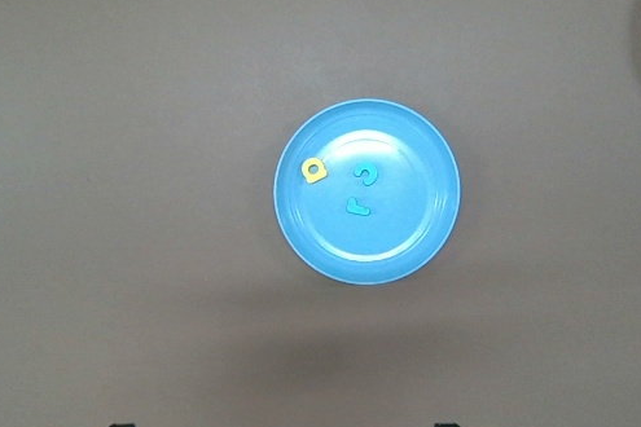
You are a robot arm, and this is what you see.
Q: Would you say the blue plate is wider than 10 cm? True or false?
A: true
